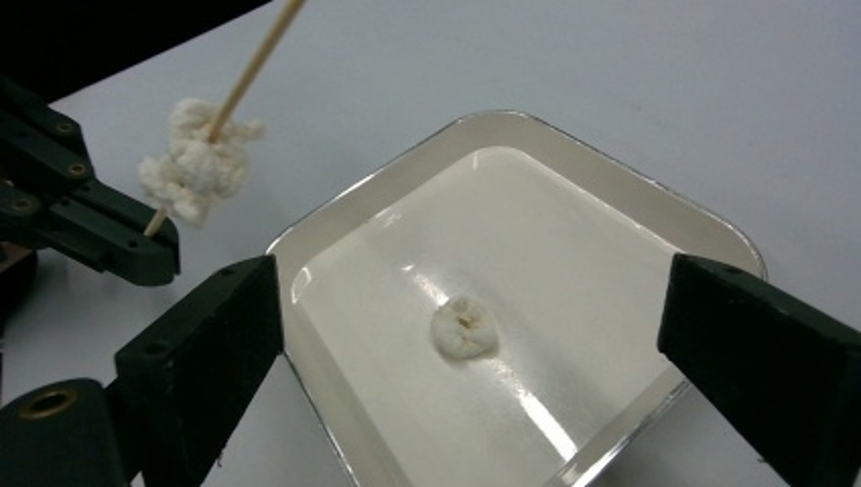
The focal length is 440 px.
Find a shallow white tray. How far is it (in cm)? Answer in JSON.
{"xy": [506, 218], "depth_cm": 19.8}
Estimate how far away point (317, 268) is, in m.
0.204
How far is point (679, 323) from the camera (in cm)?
9.0
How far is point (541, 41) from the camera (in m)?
0.291
